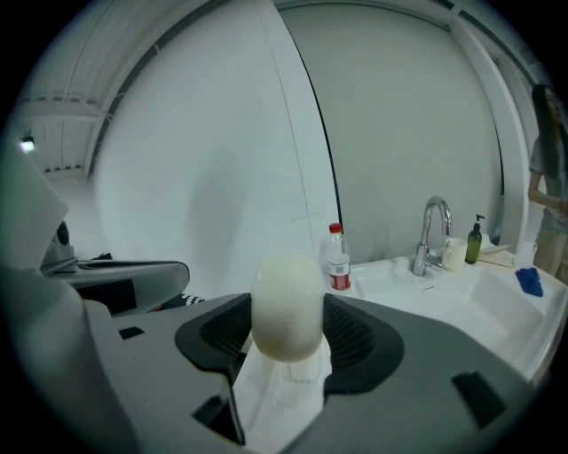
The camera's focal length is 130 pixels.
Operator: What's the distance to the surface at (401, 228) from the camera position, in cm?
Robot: about 57.1 cm
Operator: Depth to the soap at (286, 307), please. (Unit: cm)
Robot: about 8.5 cm
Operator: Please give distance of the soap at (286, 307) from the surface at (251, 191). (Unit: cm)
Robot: about 45.3 cm
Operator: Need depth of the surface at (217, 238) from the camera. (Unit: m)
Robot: about 0.574 m
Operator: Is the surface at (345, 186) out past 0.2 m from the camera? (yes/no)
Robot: yes
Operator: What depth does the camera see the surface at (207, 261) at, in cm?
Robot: about 63.1 cm
